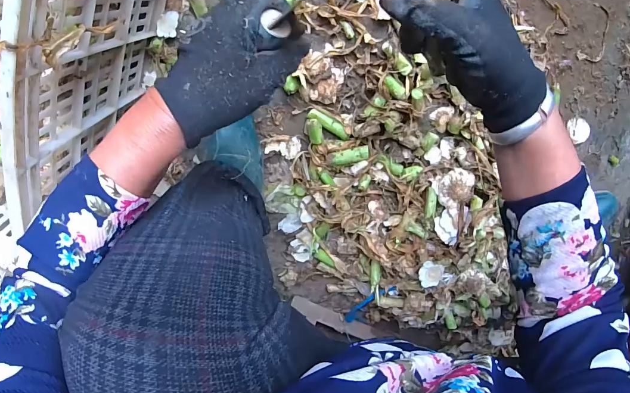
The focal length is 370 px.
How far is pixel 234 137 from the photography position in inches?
17.28

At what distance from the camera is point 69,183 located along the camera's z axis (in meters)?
0.218

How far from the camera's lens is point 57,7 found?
213 mm

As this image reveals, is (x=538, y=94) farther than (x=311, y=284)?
No

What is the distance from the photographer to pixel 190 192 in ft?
0.985

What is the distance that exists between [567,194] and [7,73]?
39.3 cm

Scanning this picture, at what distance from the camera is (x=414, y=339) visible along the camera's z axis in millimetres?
709

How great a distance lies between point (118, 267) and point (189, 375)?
0.293 feet

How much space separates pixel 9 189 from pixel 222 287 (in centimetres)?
19.3

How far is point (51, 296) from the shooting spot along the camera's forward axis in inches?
7.57

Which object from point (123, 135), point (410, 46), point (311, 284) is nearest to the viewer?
point (123, 135)

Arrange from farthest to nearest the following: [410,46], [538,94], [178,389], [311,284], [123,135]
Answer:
[311,284], [410,46], [123,135], [538,94], [178,389]

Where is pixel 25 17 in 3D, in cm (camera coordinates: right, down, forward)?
(-18.9, -12.0, 16.4)

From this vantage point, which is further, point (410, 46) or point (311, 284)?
point (311, 284)

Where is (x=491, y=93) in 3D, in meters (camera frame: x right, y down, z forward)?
(0.119, -0.066, 0.216)

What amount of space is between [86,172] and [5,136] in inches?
2.89

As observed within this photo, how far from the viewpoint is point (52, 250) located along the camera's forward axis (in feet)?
0.670

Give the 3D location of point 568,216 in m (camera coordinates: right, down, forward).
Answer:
(0.182, 0.016, 0.215)

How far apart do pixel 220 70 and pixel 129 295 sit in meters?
0.149

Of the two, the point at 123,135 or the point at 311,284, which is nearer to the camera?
the point at 123,135

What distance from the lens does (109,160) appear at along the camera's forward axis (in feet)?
0.725

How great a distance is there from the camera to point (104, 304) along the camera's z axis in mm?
170

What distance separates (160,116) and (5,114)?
120 mm
